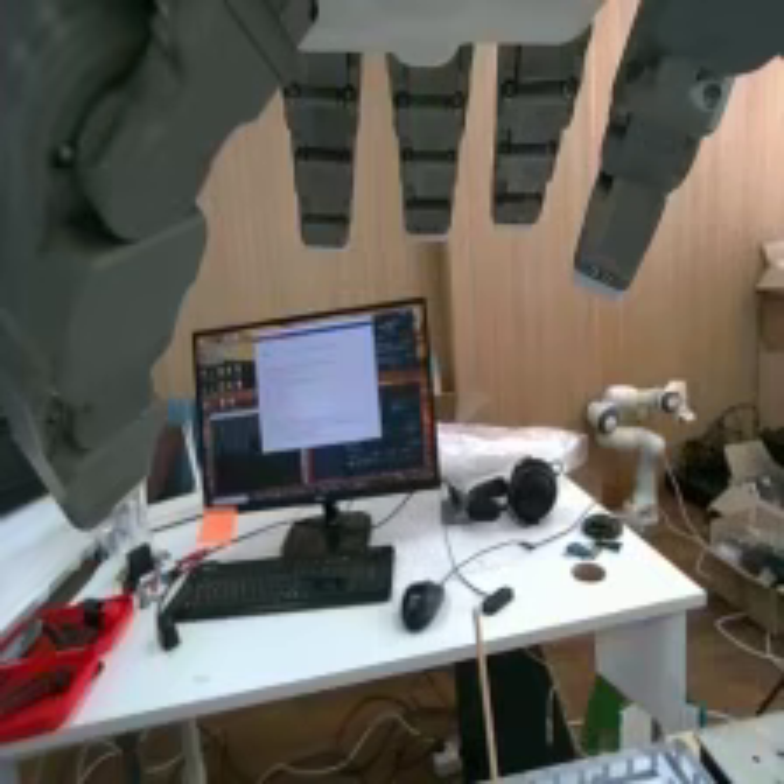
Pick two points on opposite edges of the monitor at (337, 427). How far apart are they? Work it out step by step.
True size ≈ 52.6 cm
Endpoints: (199, 439), (433, 420)
Size in the image = √((433 - 199)² + (439 - 420)²) = 235 px
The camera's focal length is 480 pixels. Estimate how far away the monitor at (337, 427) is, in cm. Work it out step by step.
Distance = focal length × true size / size in the image = 480 × 52.6 / 235 = 107.4 cm
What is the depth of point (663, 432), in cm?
277.7
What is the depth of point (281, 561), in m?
1.001
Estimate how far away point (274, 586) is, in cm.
92.3
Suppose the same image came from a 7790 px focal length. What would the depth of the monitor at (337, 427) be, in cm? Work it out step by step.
Distance = focal length × true size / size in the image = 7790 × 52.6 / 235 = 1743.6 cm
